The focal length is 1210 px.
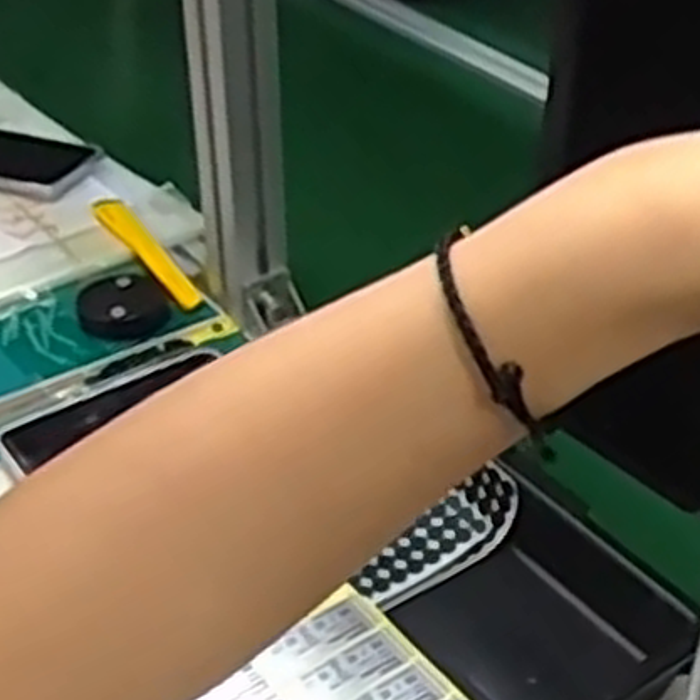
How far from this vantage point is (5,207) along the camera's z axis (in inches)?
38.25

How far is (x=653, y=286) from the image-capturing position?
247 mm

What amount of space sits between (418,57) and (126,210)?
505mm

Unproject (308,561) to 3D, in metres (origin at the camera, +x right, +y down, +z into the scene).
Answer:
(-0.010, 0.052, 0.298)

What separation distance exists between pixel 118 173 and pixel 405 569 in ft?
1.631

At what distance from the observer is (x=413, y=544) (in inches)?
25.43

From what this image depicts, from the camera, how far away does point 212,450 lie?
291 mm

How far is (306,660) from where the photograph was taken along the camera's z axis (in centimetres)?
56.6

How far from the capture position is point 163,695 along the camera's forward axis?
1.039 feet

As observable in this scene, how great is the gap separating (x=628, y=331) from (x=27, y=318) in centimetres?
67.3

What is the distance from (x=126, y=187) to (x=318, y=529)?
0.733 meters

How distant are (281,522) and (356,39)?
3.559 feet

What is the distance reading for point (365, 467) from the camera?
0.282 meters

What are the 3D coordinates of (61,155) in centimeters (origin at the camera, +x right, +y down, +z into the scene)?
(-23.1, -15.5, 103.0)

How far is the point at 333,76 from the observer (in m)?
1.338

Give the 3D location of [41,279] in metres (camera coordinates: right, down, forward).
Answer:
(-0.216, -0.048, 0.893)

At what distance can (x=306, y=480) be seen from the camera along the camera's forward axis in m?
0.285
